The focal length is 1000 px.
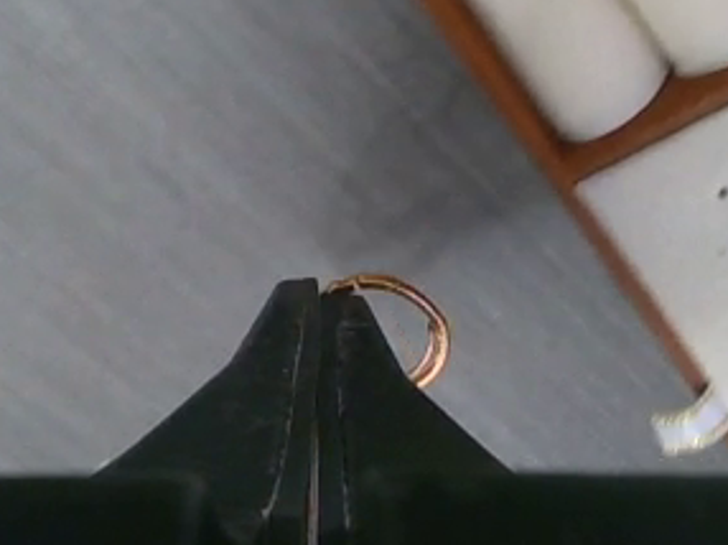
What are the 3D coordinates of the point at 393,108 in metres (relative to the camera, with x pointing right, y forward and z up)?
(0.004, 0.146, 0.024)

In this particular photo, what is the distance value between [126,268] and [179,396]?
30 millimetres

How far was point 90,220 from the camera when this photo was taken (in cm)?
16.1

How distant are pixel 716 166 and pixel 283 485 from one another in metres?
0.07

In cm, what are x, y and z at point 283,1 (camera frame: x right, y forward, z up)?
(-1.1, 13.6, 3.8)

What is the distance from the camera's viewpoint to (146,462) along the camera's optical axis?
0.08m

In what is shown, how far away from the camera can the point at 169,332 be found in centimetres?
17.5

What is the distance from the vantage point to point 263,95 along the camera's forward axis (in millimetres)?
146

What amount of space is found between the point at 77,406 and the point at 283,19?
8.9 centimetres

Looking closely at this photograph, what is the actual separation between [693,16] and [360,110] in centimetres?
5.1

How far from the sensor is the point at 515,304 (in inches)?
6.57

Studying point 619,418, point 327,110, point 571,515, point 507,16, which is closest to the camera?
point 571,515

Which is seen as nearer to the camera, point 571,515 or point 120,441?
point 571,515

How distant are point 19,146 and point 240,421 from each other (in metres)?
0.08

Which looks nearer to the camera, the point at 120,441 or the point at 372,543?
the point at 372,543

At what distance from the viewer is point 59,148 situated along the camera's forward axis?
153 mm

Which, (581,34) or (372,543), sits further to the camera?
(581,34)

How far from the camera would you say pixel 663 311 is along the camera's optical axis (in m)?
0.14

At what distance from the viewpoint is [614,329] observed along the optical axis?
169 mm

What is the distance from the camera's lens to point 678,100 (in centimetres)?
11.9

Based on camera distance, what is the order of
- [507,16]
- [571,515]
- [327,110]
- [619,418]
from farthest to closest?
[619,418] > [327,110] > [507,16] > [571,515]

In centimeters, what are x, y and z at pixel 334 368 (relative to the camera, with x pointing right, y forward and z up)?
(-0.3, 11.0, -1.0)
